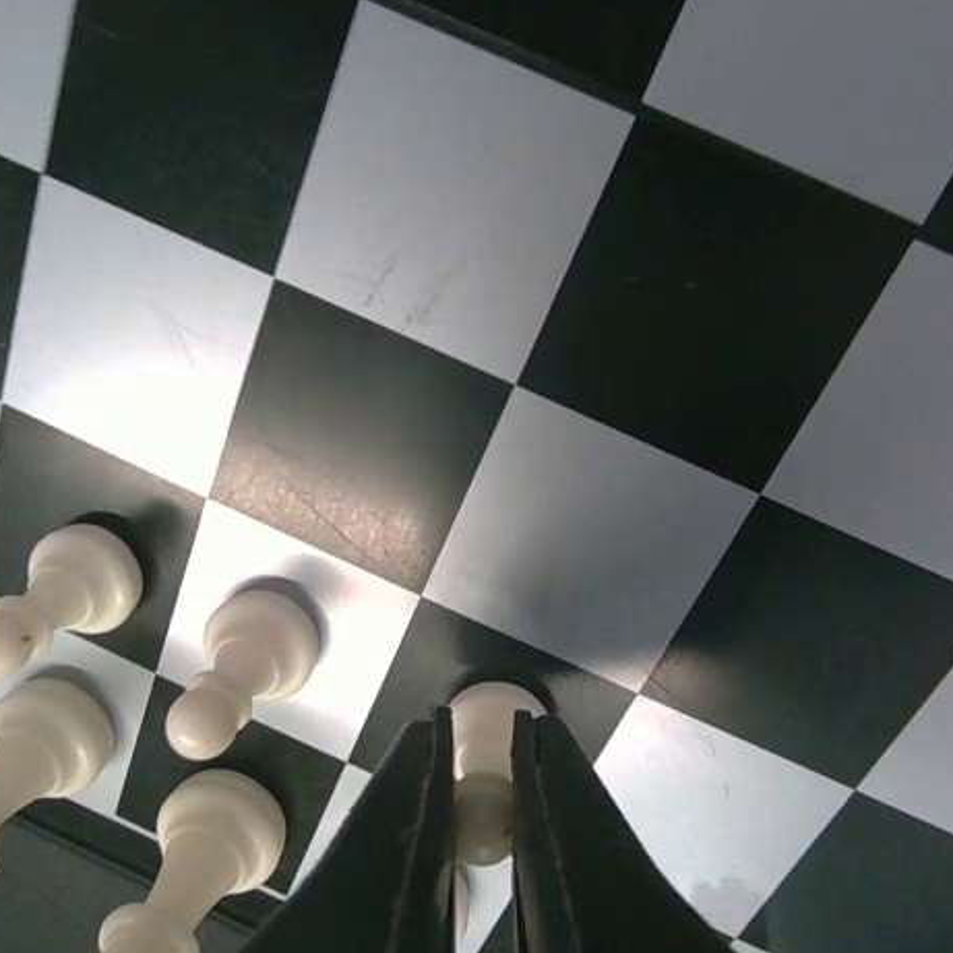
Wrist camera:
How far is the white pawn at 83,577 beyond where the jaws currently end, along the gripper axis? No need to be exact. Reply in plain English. The forward distance from the fingertips along the tool axis to the white pawn at 83,577 is 2cm.
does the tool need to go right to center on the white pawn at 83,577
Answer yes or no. no
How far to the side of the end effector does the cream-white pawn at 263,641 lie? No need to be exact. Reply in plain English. The lateral move that lines the hand up with the cream-white pawn at 263,641 is 3cm to the left.
